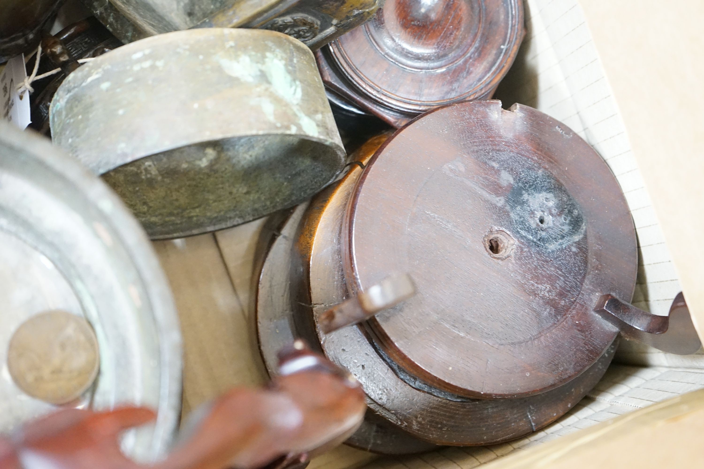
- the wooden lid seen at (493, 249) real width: 11 centimeters
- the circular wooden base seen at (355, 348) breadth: 13 centimeters
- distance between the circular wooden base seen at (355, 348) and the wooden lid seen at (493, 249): 6 centimeters
